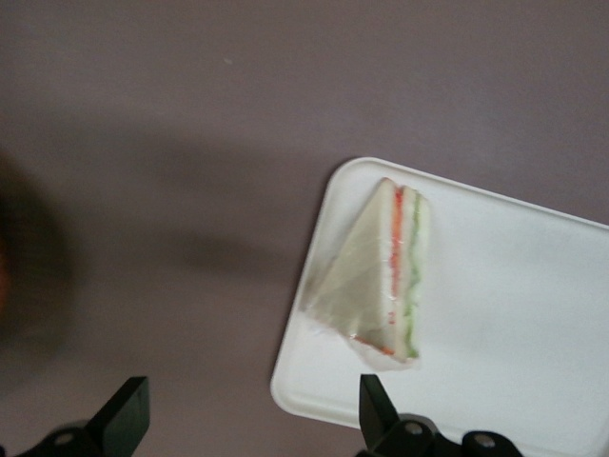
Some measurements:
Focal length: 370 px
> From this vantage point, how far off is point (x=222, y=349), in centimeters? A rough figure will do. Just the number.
37
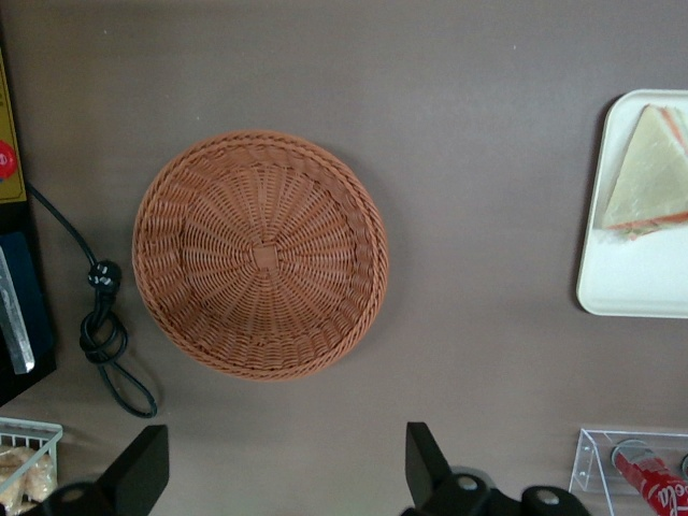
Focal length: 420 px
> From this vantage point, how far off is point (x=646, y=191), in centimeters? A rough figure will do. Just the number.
49
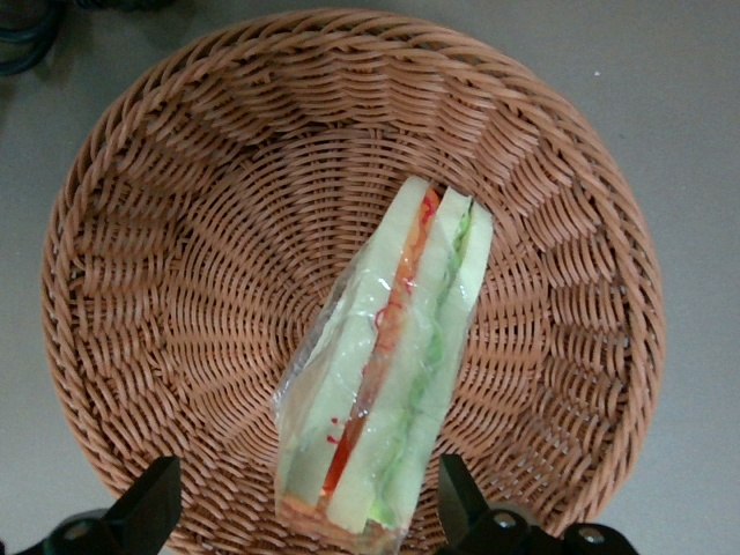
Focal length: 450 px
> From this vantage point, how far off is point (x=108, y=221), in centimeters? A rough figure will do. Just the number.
22
